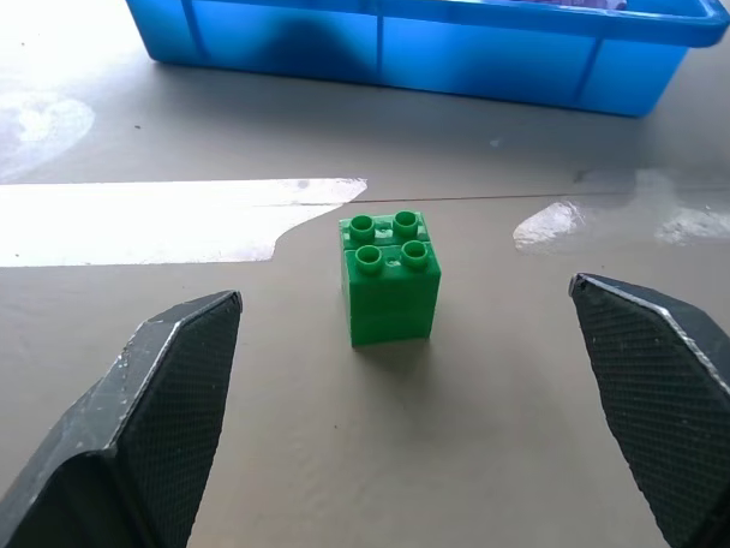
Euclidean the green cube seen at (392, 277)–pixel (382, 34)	6.8 inches
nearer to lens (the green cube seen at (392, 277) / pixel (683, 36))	the green cube seen at (392, 277)
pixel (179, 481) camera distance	2.7 inches
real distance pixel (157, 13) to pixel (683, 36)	11.2 inches
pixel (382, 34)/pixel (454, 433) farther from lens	pixel (382, 34)
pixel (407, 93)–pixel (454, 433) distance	8.6 inches
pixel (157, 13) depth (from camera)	10.8 inches
